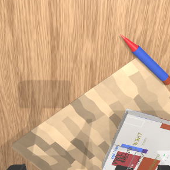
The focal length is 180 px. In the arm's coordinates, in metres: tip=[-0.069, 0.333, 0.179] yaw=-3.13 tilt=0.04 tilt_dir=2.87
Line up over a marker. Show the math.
Marker: pixel (148, 61)
Where the gripper would land: (99, 52)
Offset right in the image ≈ 0.090 m
Offset up in the image ≈ -0.013 m
Image right, in the arm's axes = (cos(yaw), sin(yaw)) = (cos(-3.13), sin(-3.13)) = (-1.000, -0.012)
Image up, in the arm's axes = (-sin(yaw), cos(yaw)) = (0.012, -1.000)
Move = offset right × image right + offset up × image up = 0.090 × (-1.000, -0.012) + (-0.013) × (0.012, -1.000) = (-0.090, 0.012) m
Goal = tip + move = (-0.069, 0.333) + (-0.090, 0.012) = (-0.159, 0.345) m
Length of the move = √((-0.090)² + 0.012²) = 0.091 m
Lined up before moving (within 0.02 m)? 0.091 ≥ 0.02, so no
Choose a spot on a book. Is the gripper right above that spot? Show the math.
Book: pixel (162, 147)
Where the gripper would land: (99, 52)
Offset right in the image ≈ 0.139 m
Offset up in the image ≈ -0.215 m
Image right, in the arm's axes = (cos(yaw), sin(yaw)) = (cos(-3.13), sin(-3.13)) = (-1.000, -0.012)
Image up, in the arm's axes = (-sin(yaw), cos(yaw)) = (0.012, -1.000)
Move = offset right × image right + offset up × image up = 0.139 × (-1.000, -0.012) + (-0.215) × (0.012, -1.000) = (-0.142, 0.213) m
Goal = tip + move = (-0.069, 0.333) + (-0.142, 0.213) = (-0.211, 0.546) m
Length of the move = √((-0.142)² + 0.213²) = 0.256 m
Lined up (within 0.02 m)? 0.256 ≥ 0.02, so no
